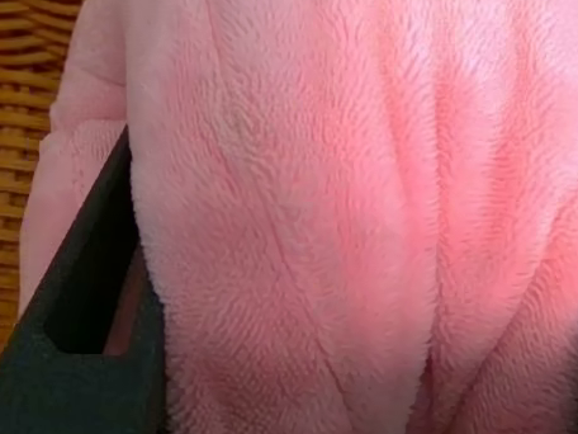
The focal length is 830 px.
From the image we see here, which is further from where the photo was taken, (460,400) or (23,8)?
(23,8)

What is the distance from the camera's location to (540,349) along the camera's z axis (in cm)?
9.1

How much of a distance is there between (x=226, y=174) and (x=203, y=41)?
0.048ft

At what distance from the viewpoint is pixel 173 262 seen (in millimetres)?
88

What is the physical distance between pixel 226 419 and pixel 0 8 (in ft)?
0.493

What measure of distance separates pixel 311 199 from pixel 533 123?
0.083ft

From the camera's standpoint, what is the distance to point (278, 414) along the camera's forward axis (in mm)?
91

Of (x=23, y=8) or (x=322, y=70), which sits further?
(x=23, y=8)

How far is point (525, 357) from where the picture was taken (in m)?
0.091

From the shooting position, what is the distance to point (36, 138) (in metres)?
0.220

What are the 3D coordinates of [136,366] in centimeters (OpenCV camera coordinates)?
(-1.5, 1.5, 8.4)

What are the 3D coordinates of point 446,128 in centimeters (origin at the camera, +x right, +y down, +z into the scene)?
(1.7, -0.9, 8.6)

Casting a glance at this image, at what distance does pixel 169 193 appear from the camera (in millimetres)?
87

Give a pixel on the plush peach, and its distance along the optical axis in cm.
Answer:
[361, 180], 8.4 cm

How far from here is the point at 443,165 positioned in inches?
3.42

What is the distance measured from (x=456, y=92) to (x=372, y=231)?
17mm

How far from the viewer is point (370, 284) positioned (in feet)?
0.283
